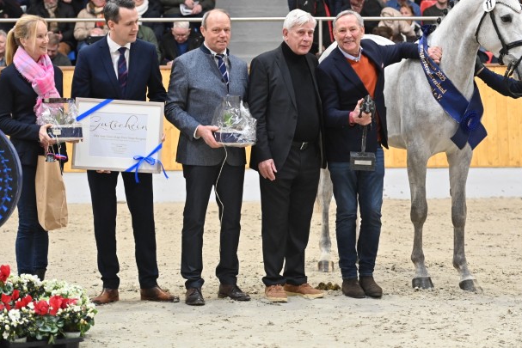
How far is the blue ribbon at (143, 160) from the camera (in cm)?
1086.0
